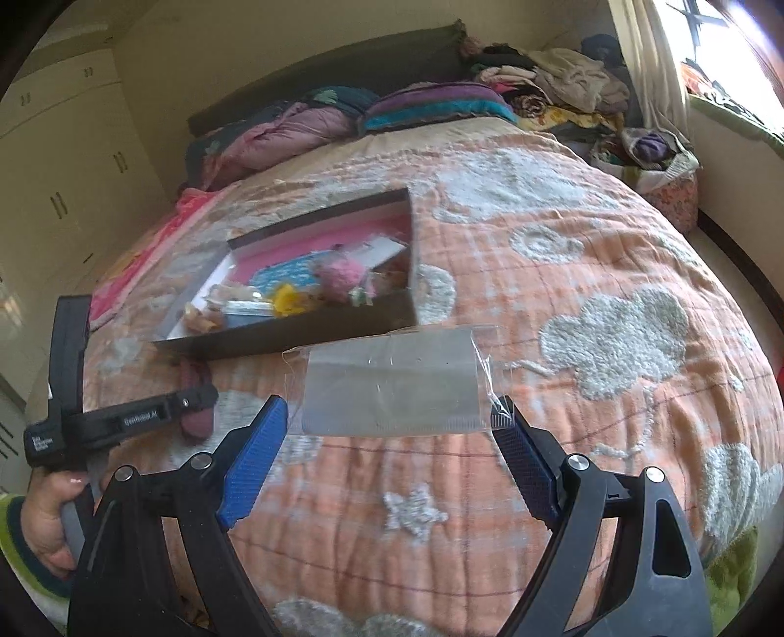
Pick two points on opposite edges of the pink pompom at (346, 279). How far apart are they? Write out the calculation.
Real size ≈ 3.6 cm
Edges: (321, 288), (367, 272)
Size in the image = √((367 − 321)² + (288 − 272)²) = 49 px
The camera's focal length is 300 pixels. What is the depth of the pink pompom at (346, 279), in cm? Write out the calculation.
Distance = focal length × real size / size in the image = 300 × 3.6 / 49 = 22.0 cm
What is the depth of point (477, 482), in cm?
14.4
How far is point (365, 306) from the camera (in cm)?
21.3
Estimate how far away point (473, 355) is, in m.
0.10
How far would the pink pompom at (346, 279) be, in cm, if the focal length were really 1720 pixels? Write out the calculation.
Distance = focal length × real size / size in the image = 1720 × 3.6 / 49 = 126.4 cm
